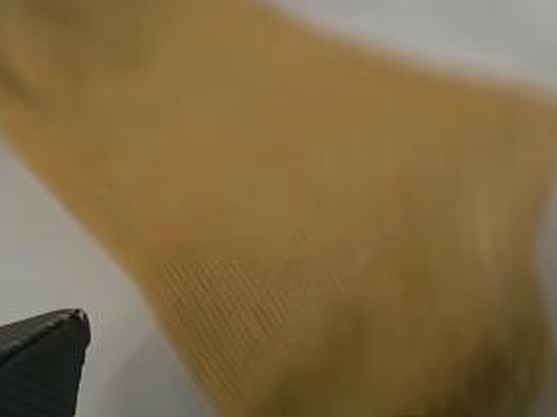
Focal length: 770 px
The picture puts the point at [436, 325] at a depth of 11 cm.
Relative to the camera, the point at [343, 385] sits at a depth of 11 cm.
The point at [267, 377] and the point at [308, 325] are 1 cm apart.
Of the point at [517, 114] and the point at [308, 325], the shallower in depth is the point at [308, 325].
The point at [267, 377] lies at roughly 11 cm from the camera.
Of the pair the point at [385, 406] and the point at [525, 159], the one farther out is the point at [525, 159].
A string stretched from the point at [436, 325] to the point at [525, 159] would measure 4 cm.
